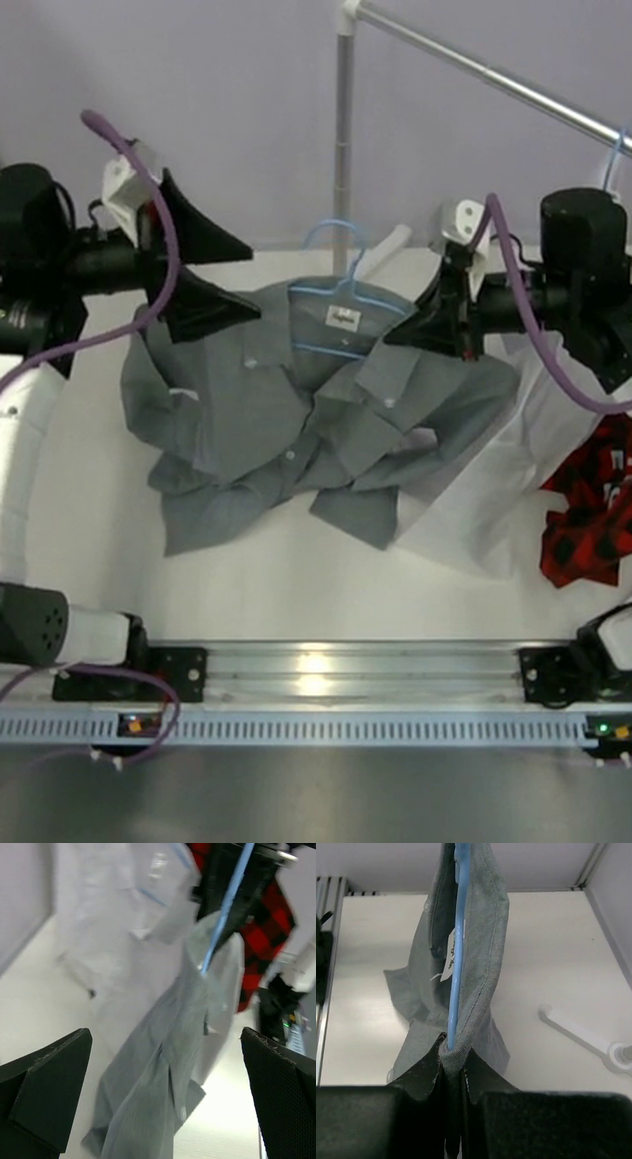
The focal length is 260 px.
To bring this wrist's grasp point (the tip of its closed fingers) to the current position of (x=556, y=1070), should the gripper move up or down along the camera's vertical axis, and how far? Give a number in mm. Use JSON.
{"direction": "down", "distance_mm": 119}

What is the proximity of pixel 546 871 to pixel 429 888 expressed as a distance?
0.360 m

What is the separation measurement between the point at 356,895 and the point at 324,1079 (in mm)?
516

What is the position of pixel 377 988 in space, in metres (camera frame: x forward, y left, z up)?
(0.563, 0.216, 0.029)

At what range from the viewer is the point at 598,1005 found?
613 millimetres

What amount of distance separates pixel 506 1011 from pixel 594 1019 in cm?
20.1

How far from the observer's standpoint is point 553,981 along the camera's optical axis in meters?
0.631

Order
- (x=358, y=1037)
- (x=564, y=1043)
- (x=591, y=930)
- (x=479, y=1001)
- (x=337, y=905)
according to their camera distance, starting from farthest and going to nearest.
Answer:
1. (x=591, y=930)
2. (x=337, y=905)
3. (x=564, y=1043)
4. (x=358, y=1037)
5. (x=479, y=1001)

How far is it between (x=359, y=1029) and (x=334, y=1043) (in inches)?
2.05

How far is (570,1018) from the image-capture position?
1.853ft

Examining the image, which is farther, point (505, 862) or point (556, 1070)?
point (505, 862)

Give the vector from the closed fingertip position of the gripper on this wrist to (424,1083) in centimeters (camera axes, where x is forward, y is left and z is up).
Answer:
(-6.9, 0.3, -0.5)

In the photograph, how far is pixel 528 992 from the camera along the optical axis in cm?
60.7

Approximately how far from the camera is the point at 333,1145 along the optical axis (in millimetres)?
29

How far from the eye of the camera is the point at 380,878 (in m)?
0.732

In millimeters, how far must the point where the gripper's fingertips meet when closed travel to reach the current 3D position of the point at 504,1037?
410

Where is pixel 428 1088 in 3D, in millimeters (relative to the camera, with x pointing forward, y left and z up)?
(74, 13, -26)

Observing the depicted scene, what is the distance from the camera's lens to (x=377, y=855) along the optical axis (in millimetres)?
673

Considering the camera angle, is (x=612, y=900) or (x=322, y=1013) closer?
(x=322, y=1013)

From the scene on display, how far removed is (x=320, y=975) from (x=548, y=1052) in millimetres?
517

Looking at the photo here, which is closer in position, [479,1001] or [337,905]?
[479,1001]

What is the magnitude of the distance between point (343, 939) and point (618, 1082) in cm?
69.4

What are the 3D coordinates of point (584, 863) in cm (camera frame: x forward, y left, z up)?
(79.5, -33.5, 41.5)

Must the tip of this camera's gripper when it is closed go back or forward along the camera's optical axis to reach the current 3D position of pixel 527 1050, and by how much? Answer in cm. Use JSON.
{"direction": "forward", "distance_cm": 39.2}

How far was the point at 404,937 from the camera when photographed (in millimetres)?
638

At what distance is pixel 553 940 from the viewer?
691mm

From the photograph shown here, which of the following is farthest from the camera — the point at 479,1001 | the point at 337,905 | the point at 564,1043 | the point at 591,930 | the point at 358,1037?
the point at 591,930
